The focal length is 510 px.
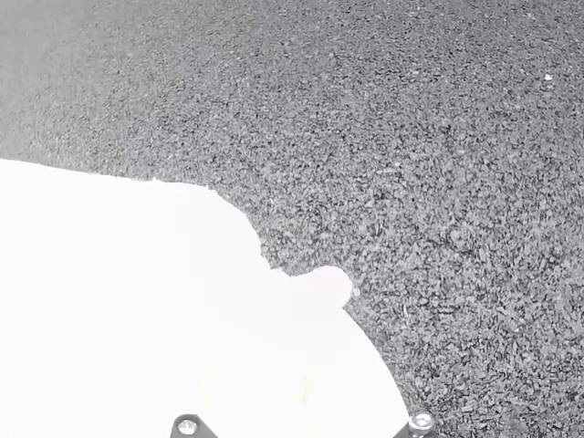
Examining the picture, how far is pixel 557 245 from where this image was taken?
12.2cm

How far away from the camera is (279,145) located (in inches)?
6.74

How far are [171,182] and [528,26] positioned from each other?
6.01 inches

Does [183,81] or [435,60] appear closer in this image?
[435,60]

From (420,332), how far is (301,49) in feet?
0.411

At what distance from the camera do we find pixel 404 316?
0.419 feet

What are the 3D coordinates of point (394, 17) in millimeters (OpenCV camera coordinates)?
(40, -87, 189)

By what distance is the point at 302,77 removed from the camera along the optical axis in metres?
0.185

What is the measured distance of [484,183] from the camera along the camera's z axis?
139 millimetres

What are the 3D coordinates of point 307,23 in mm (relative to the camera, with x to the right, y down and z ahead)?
(4, -89, 203)

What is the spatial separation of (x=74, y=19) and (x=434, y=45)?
264mm

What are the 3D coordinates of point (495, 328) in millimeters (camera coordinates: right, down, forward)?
(50, 26, 118)

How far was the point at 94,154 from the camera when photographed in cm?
20.5

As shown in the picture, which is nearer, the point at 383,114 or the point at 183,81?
the point at 383,114

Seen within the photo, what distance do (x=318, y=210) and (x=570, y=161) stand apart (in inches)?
3.22

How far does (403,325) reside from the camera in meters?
0.127

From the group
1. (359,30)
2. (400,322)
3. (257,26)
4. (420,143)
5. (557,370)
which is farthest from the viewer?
(257,26)

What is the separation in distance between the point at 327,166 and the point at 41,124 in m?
0.174

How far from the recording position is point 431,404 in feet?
0.373

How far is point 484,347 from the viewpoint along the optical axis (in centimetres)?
11.6

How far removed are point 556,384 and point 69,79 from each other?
10.86 inches

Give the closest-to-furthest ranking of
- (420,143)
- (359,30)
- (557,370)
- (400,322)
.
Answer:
(557,370) → (400,322) → (420,143) → (359,30)

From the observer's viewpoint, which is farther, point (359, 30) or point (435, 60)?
point (359, 30)
